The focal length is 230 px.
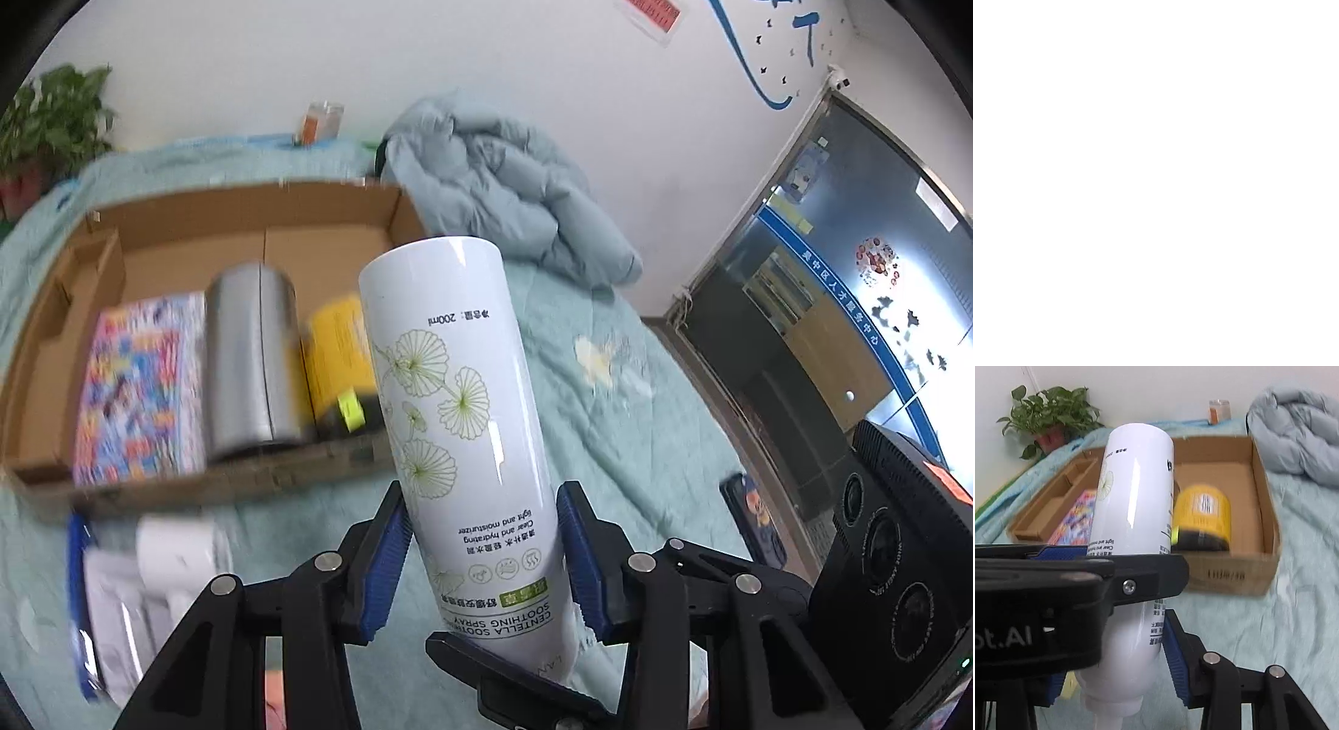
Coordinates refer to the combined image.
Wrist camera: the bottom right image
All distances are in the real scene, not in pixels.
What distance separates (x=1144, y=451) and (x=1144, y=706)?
0.231 meters

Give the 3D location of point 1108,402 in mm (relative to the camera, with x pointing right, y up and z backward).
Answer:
(-206, 715, -930)

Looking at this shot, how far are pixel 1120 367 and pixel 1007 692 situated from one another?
1.144 m

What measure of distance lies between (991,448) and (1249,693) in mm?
1139

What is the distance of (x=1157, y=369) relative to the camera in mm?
778

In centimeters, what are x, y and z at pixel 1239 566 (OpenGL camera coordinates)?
(9.4, -2.0, -24.5)

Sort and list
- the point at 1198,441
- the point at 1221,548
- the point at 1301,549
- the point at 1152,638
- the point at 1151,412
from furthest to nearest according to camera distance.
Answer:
the point at 1151,412
the point at 1198,441
the point at 1301,549
the point at 1221,548
the point at 1152,638

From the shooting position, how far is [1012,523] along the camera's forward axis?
374mm

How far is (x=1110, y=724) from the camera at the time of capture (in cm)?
9.1

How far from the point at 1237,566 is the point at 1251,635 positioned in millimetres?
84

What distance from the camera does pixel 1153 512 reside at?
114 mm

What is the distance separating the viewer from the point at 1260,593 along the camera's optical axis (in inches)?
10.54

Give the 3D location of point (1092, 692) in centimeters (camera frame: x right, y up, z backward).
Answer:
(-2.9, -7.0, -9.2)

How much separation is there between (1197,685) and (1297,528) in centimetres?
35.3

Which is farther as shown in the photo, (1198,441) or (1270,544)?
(1198,441)

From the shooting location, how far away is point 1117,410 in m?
0.956

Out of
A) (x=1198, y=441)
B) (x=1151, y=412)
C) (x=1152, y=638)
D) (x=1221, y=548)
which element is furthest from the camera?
(x=1151, y=412)

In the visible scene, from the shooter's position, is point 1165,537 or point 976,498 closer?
point 1165,537

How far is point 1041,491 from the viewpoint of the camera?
45.4 centimetres

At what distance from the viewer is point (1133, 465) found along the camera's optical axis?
117mm

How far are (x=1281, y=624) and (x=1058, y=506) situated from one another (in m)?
0.418

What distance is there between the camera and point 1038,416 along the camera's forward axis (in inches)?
30.28

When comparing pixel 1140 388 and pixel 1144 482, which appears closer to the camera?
pixel 1144 482
